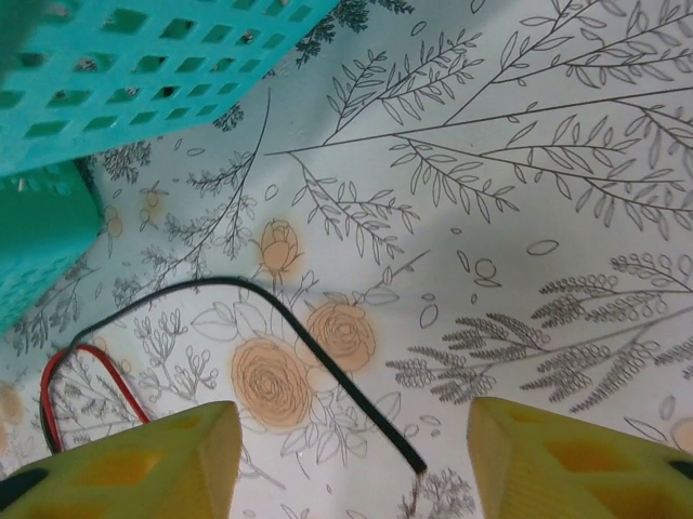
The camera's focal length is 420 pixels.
Q: If the goal is to get the wallpaper at 453,181 nearer the photo's vertical midline, should I tap its right or left side?
A: right
Q: Would panning the wrist camera slightly right bring the teal basket at 49,216 nearer the image centre?
A: no
